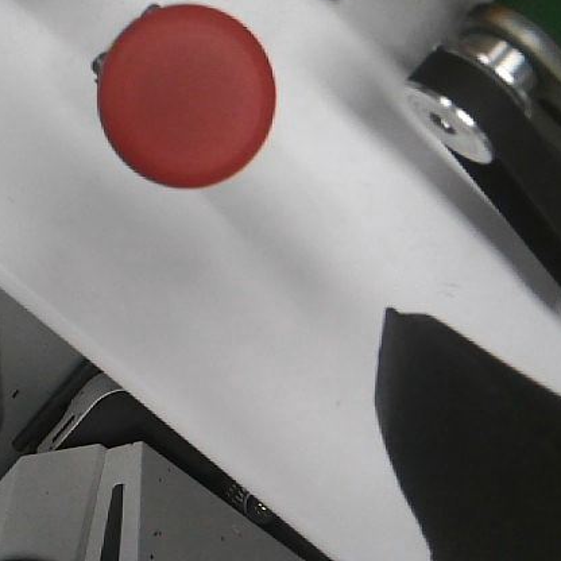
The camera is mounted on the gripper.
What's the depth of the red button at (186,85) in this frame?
Depth: 5.5 inches.
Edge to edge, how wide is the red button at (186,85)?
Best guess: 1.5 inches.
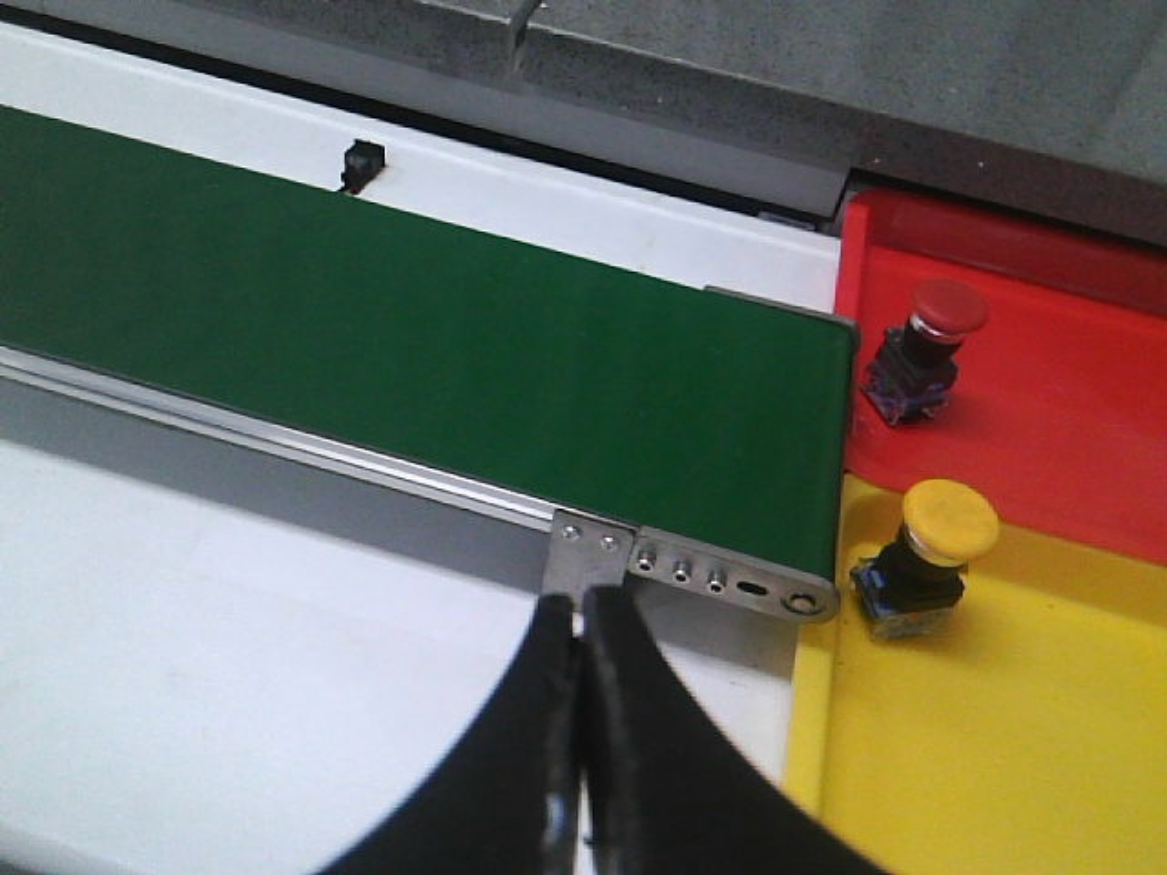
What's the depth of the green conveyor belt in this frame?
Depth: 15.5 inches.
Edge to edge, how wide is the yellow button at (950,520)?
Best guess: 1.4 inches.
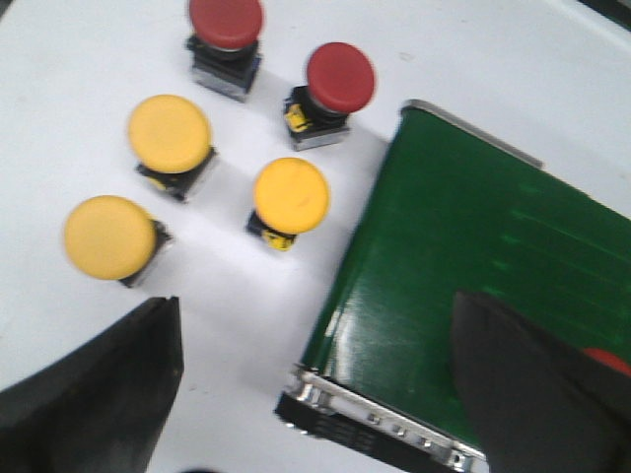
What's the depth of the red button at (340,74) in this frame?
Depth: 9.8 inches.
